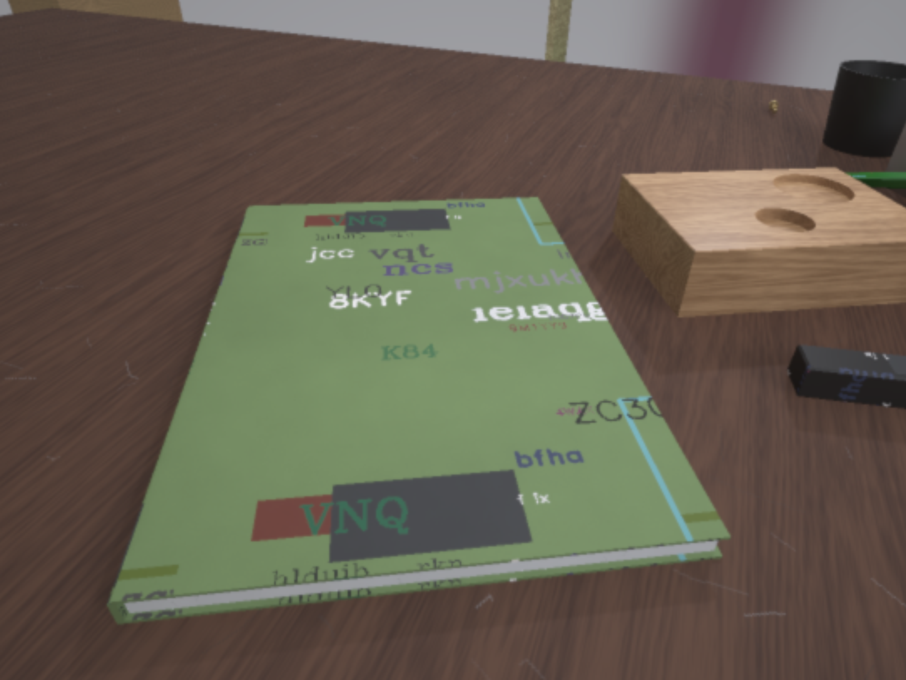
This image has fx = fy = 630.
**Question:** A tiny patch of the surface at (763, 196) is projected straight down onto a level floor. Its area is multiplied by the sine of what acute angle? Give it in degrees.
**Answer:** 90

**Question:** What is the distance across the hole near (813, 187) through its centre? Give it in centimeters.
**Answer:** 3.8

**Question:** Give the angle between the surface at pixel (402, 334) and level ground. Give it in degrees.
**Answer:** 0

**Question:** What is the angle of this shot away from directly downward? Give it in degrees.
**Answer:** 55

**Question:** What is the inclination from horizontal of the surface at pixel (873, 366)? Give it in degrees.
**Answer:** 2

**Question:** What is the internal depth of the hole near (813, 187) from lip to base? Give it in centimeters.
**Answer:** 0.4

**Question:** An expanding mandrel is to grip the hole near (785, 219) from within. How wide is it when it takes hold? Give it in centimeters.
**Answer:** 2.6

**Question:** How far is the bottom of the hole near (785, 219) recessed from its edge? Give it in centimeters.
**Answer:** 0.6

